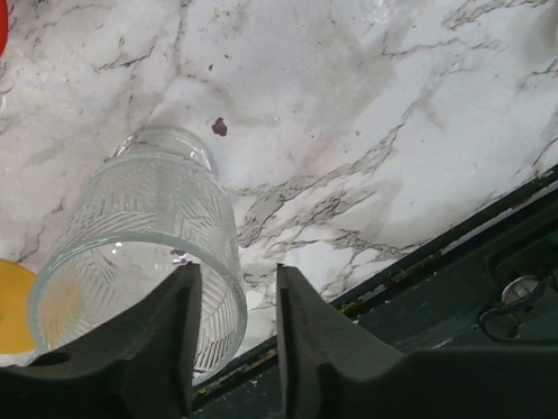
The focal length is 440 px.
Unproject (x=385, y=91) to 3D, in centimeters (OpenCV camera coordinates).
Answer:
(5.5, -6.1, 23.1)

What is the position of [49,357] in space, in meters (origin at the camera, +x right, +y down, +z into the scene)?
(-0.039, 0.025, 0.072)

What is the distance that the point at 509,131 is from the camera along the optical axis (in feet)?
0.84

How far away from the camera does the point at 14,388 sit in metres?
0.04

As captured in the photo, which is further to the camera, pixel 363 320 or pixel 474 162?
pixel 363 320

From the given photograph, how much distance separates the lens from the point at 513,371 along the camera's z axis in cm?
3.3

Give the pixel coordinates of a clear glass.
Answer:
(148, 237)

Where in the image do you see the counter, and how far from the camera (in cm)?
(378, 70), 22.5 cm

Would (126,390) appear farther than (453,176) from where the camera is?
No

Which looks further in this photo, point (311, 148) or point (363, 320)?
point (363, 320)

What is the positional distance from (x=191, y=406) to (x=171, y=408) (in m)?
0.25

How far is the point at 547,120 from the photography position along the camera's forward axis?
0.26m

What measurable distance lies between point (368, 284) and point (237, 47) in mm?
173

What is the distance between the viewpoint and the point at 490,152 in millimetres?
259

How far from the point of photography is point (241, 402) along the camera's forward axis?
334 mm

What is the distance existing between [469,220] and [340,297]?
95 mm

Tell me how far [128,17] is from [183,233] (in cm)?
12.0

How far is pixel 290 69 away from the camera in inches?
8.57

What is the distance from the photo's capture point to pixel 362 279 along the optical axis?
11.46 inches
